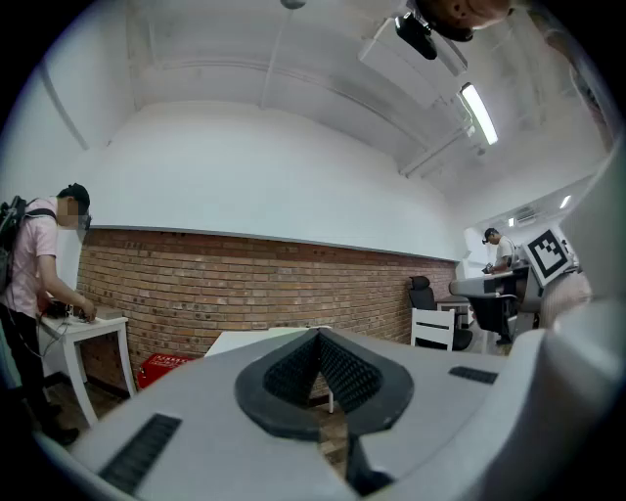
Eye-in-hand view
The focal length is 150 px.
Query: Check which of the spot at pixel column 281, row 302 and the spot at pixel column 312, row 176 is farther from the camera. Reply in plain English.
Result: That's the spot at pixel column 312, row 176.
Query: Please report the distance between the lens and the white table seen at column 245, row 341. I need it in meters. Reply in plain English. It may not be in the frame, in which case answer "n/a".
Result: Estimated at 0.75 metres.
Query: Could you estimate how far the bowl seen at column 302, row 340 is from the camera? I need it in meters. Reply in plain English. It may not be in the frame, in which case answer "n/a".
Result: n/a
